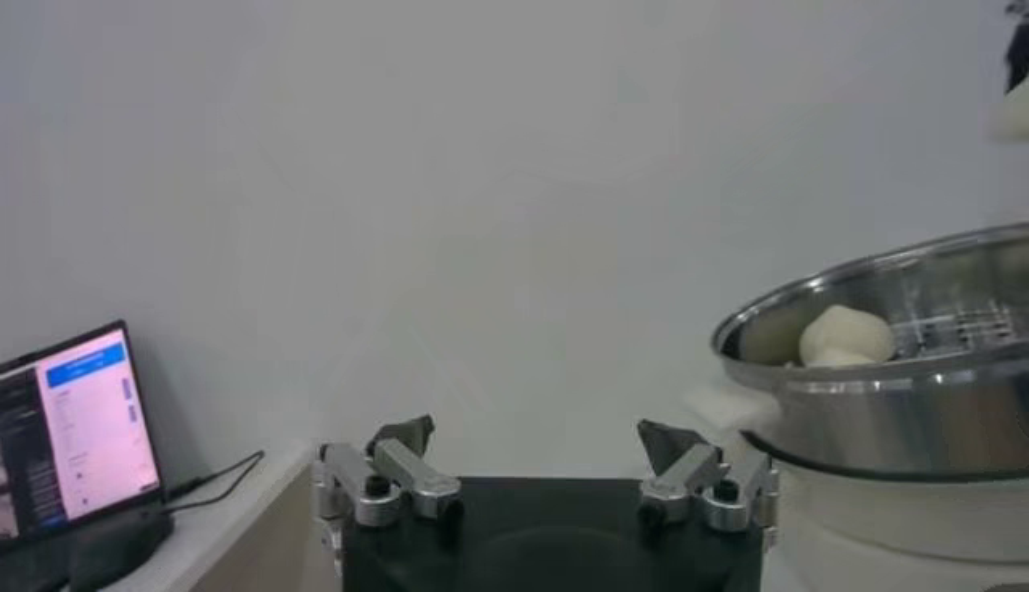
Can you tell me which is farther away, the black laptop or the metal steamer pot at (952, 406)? The black laptop.
